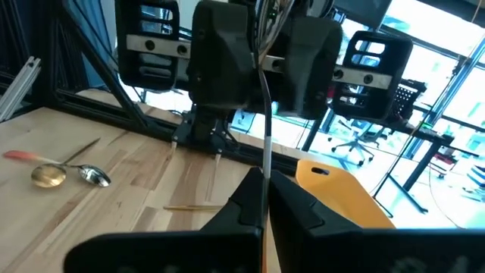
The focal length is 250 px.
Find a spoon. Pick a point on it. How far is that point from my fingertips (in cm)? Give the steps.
Where the fingertips would meet: at (270, 178), depth ~ 10.9 cm
Spoon: at (48, 175), depth ~ 36.2 cm
Ahead = object depth - fingertip depth = 36.2 - 10.9 = 25.3 cm
Right of the fingertips ~ -30.9 cm
Down from the fingertips ~ 4.0 cm
Straight-line distance = sqrt(ahead**2 + right**2 + down**2) = sqrt(25.3**2 + (-30.9)**2 + 4.0**2) = 40.1 cm
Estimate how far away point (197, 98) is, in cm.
15.2
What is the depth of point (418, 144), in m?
3.278
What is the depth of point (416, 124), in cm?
229.6
